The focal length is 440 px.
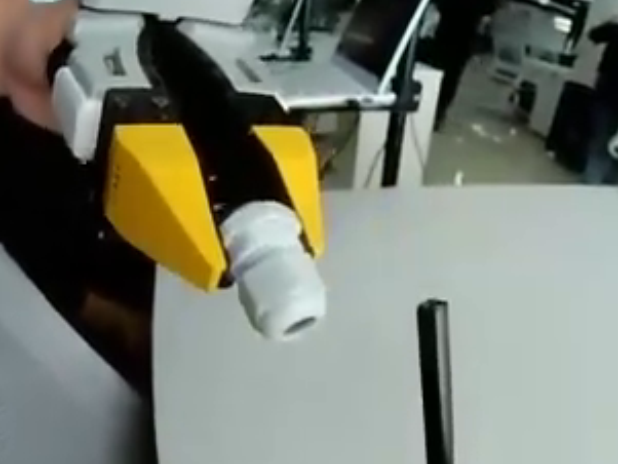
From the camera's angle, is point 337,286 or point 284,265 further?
point 337,286

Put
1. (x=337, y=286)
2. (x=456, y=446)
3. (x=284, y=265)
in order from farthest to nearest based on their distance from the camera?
1. (x=337, y=286)
2. (x=456, y=446)
3. (x=284, y=265)

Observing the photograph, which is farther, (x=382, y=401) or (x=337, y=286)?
(x=337, y=286)

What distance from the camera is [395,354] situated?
37.6 cm

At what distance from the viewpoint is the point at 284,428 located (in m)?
0.309

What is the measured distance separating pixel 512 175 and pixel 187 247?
120.57 inches

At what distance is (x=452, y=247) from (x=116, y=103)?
49.5 cm

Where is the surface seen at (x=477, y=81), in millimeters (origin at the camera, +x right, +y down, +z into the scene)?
(1857, -1837, 4635)

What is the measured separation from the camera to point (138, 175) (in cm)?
10.3

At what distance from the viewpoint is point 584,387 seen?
1.073 feet

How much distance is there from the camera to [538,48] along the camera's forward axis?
4.408 metres

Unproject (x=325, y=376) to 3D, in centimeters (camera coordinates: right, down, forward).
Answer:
(1.1, 12.2, 35.5)

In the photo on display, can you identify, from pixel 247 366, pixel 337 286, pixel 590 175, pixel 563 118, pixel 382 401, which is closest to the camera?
pixel 382 401

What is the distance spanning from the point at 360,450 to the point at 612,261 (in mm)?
490

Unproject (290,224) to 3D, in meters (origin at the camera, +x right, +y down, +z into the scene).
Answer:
(-0.005, -0.002, 0.106)

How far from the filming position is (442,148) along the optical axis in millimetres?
3138

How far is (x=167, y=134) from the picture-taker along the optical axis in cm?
11.1

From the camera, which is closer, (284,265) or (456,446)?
(284,265)

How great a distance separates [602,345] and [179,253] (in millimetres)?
452

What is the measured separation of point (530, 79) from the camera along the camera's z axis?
3.759 metres

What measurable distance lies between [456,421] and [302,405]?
0.411ft

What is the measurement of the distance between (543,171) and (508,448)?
316.8 cm

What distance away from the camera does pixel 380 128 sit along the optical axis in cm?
200.2
